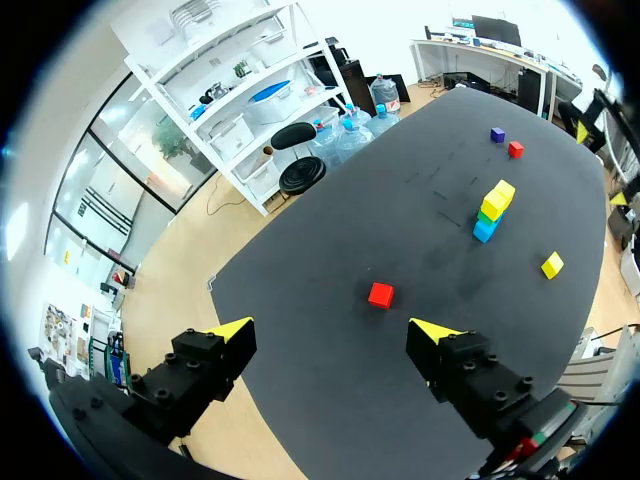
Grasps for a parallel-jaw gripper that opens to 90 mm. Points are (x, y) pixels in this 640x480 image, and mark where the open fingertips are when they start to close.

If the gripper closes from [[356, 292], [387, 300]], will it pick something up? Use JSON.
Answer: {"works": false, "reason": "finger_hits_object"}

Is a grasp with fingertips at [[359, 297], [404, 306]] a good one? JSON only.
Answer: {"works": true}

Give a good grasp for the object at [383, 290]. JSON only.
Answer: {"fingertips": [[367, 294], [398, 302]]}

